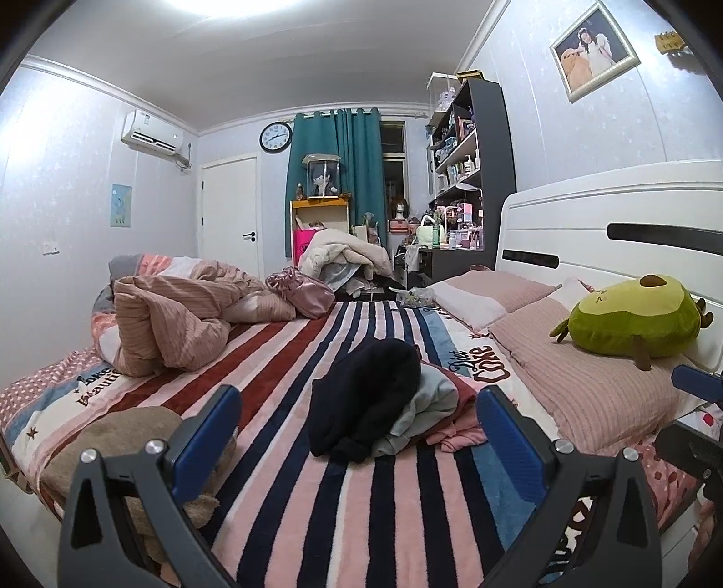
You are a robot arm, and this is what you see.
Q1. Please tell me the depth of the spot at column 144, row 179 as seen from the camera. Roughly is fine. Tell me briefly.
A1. 2.1 meters.

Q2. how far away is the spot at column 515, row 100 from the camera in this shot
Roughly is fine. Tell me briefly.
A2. That's 1.3 meters.

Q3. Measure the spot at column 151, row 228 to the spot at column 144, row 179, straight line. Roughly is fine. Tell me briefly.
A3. Somewhere around 0.6 meters.

